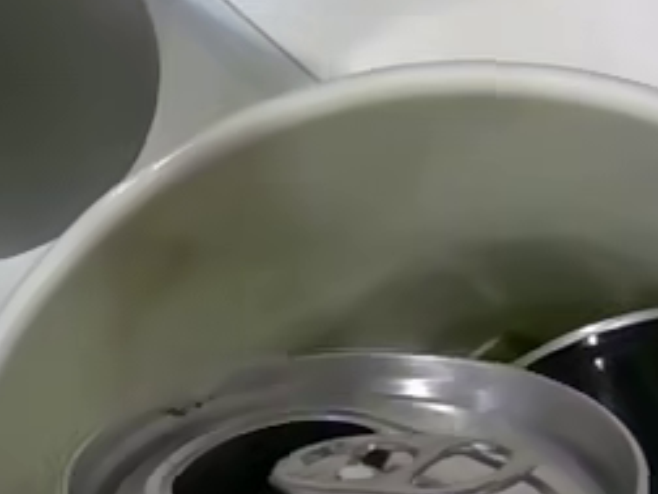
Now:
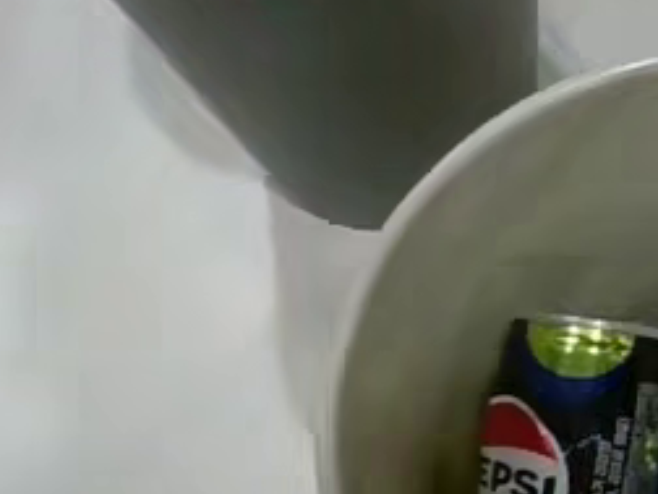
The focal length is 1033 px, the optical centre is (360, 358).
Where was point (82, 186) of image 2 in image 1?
out of view
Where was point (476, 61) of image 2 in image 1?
[39, 61]
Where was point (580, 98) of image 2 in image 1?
[133, 205]
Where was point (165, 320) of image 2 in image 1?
out of view
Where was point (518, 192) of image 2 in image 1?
[105, 328]
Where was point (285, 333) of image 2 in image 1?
out of view
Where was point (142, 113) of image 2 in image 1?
out of view
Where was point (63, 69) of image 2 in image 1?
out of view
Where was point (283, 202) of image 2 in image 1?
out of view
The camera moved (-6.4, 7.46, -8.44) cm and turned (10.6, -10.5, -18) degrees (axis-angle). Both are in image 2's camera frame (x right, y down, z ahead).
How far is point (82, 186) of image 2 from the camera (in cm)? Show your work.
Same point in image 1: out of view, so can't triangulate
Estimated depth ≈ 59.2 cm
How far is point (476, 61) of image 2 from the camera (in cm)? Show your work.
Same point in image 1: (39, 61)
Lens distortion: small
Corrected for the turn = (39, 61) rotated by (-10.6, 10.5, 18) degrees = (314, 214)
Shift in x = 314 - 476 = -162 px
Pixels from centre = 314 - 360 = -46 px
Depth = (focal length * move right - pixels from centre * move ahead) / shift = (1033 * (-6.4) - (-46) * (-8.44)) / (-162) = (-6611.2 - 388.24) / (-162) = -6999.44 / (-162) = 43.2 cm
